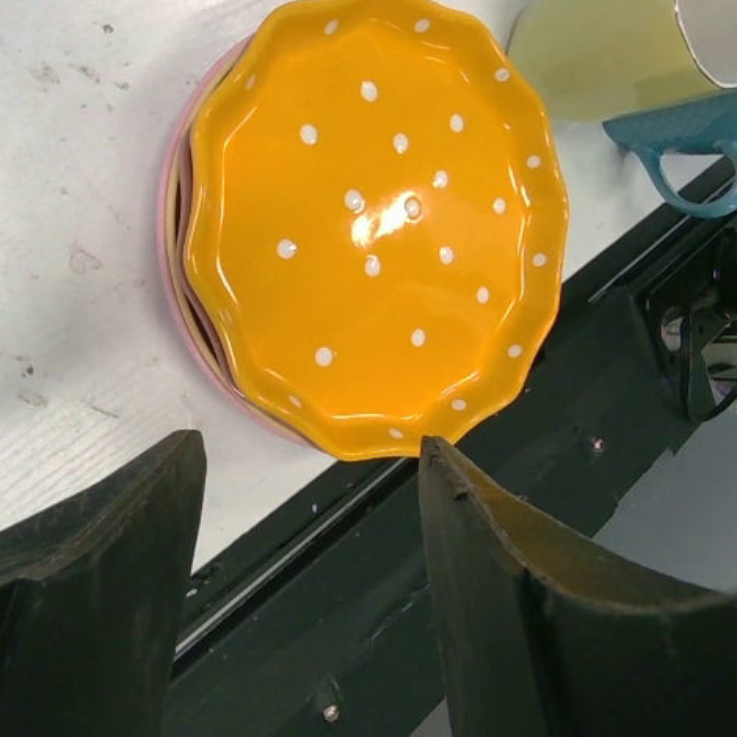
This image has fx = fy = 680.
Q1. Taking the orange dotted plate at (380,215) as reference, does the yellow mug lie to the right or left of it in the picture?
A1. Right.

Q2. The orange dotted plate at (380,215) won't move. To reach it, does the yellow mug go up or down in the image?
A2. Down.

